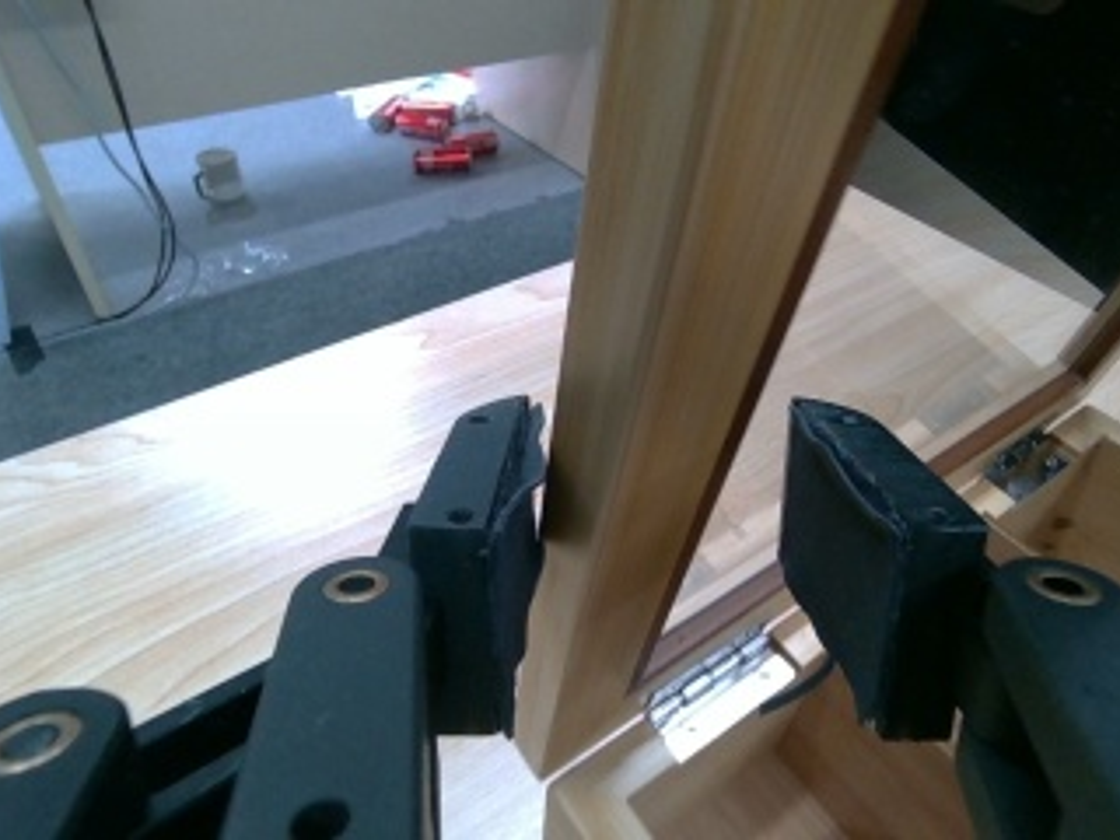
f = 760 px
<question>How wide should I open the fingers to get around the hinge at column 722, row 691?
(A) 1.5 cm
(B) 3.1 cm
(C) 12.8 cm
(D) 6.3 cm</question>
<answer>(A) 1.5 cm</answer>
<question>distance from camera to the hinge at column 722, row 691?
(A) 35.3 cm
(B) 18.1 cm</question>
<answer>(B) 18.1 cm</answer>
